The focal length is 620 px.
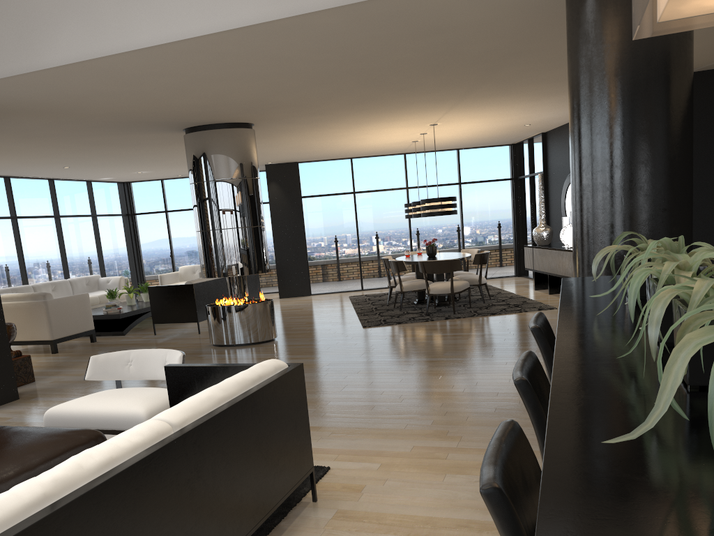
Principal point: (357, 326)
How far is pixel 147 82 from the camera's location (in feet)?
17.0

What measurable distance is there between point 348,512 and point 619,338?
188 cm

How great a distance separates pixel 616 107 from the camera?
3.64 metres

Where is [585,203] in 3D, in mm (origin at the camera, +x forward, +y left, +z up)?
(3833, -1422, 769)

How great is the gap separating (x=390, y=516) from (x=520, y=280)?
1010 centimetres

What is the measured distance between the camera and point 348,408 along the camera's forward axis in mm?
4816

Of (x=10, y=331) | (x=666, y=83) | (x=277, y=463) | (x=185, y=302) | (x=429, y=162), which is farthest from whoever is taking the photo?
(x=429, y=162)

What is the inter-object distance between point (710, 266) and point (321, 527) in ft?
6.93

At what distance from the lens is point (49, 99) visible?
548cm

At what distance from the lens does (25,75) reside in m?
4.66

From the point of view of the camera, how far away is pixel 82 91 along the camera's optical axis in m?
5.29

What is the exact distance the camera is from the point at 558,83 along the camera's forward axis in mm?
6767

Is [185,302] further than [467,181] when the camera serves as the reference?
No

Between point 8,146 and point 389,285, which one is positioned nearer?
point 8,146

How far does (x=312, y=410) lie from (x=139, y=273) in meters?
10.2

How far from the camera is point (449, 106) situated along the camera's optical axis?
300 inches

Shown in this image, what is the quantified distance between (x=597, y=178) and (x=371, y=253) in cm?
926

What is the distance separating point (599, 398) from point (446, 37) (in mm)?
4211

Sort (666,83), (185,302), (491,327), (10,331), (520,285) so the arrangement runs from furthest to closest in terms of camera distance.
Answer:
(520,285) > (185,302) > (491,327) > (10,331) > (666,83)

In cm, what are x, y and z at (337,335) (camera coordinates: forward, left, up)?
(804, 25, -11)

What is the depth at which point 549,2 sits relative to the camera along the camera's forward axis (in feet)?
13.3

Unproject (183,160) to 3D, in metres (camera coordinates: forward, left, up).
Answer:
(10.70, 3.01, 2.89)

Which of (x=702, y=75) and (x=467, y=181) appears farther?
(x=467, y=181)
